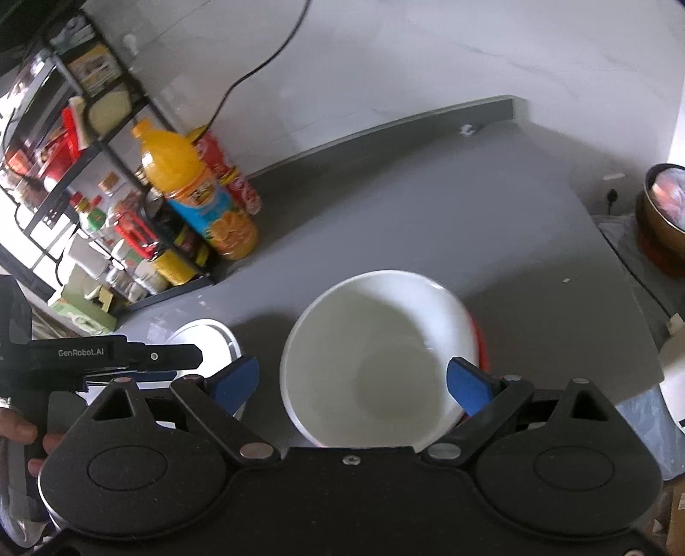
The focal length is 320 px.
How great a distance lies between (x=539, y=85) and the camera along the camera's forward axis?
43.2cm

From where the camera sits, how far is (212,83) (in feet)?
1.37

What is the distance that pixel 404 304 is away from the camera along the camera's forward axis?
0.902 ft

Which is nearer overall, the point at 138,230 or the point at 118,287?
the point at 138,230

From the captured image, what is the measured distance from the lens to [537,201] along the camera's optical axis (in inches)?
14.69

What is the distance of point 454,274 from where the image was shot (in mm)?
363

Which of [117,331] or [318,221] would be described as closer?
[318,221]

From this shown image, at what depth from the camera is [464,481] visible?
47 mm

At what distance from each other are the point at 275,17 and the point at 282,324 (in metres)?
0.46

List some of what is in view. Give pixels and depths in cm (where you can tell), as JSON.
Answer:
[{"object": "plate", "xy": [210, 342], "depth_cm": 39.4}, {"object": "brown bowl", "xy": [664, 218]}, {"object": "red can", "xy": [227, 171], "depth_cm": 51.4}, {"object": "white bowl", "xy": [377, 355], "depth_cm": 30.8}, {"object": "orange juice bottle", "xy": [197, 193], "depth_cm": 40.6}]

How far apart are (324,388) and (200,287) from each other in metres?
0.36

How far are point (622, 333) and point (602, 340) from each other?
29 mm

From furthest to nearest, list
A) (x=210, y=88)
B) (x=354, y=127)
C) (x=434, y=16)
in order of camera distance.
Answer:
(x=354, y=127) → (x=210, y=88) → (x=434, y=16)

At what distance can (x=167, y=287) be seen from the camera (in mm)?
558

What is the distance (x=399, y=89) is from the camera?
46.1cm

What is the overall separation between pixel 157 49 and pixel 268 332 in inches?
19.74

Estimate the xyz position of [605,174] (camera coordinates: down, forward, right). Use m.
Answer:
(-0.282, 0.590, 0.653)

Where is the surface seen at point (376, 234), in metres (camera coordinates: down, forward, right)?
(-0.069, 0.440, 0.035)
